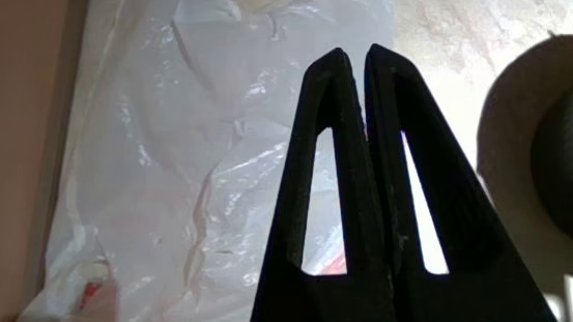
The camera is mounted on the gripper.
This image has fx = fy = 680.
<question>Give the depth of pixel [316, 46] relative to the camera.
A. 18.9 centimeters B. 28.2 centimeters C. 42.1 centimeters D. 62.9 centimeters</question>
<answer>D</answer>
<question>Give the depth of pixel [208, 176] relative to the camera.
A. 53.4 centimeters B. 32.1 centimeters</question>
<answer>A</answer>
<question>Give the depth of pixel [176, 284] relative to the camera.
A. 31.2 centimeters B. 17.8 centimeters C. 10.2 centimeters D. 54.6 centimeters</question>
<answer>D</answer>
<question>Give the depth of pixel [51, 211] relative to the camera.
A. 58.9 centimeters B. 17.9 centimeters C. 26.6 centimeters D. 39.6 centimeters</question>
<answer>A</answer>
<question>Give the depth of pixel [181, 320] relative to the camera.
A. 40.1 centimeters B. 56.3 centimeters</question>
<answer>B</answer>
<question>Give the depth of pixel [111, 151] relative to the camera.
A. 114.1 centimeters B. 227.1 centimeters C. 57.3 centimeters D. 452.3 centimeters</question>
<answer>C</answer>
